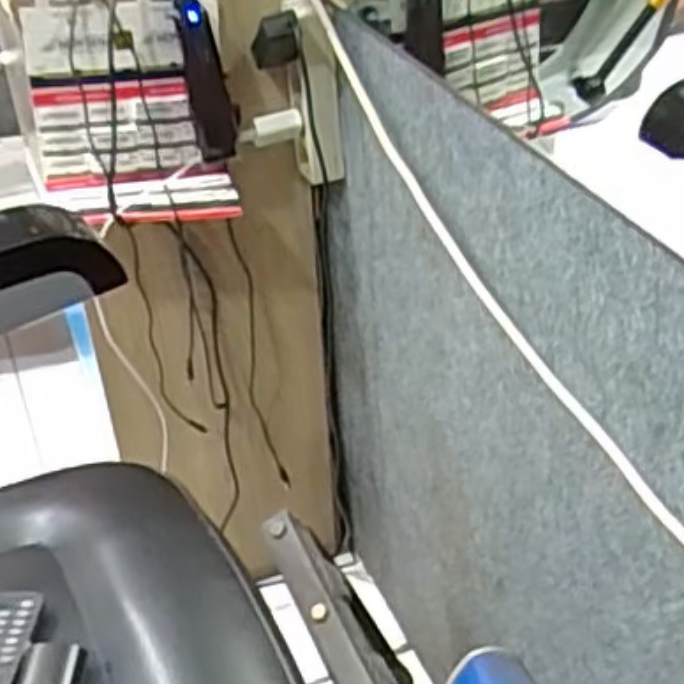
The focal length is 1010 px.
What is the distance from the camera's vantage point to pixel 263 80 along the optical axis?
1.126 m

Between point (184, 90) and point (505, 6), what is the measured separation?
1.258ft

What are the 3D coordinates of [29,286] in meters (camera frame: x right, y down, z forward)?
(-0.252, -0.044, 0.831)

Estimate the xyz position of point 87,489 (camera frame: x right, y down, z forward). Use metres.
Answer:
(-0.216, 0.125, 0.862)

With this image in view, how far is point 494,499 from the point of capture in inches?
39.42

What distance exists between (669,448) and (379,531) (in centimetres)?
76.8

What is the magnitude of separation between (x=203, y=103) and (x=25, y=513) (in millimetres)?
470

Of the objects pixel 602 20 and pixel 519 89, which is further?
pixel 602 20

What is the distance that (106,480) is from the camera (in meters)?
0.871

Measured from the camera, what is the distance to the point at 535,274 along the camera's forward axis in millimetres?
806

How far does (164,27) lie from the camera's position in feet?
3.418

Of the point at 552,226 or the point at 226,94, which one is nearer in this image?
the point at 552,226

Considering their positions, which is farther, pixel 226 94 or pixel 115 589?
pixel 226 94

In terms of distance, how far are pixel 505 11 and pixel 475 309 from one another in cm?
43.7

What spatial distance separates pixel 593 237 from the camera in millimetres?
711

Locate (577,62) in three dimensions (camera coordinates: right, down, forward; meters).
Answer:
(0.440, -0.521, 1.894)

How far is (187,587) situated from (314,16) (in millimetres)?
598

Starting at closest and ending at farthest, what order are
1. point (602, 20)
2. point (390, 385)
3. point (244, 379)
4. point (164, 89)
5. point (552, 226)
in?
point (552, 226)
point (164, 89)
point (390, 385)
point (244, 379)
point (602, 20)

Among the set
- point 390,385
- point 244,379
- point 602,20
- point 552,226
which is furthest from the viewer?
point 602,20

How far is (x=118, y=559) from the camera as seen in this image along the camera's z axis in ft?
2.584

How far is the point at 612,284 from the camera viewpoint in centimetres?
70.6

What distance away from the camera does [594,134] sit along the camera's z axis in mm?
2156

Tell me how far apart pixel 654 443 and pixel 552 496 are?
0.192 m
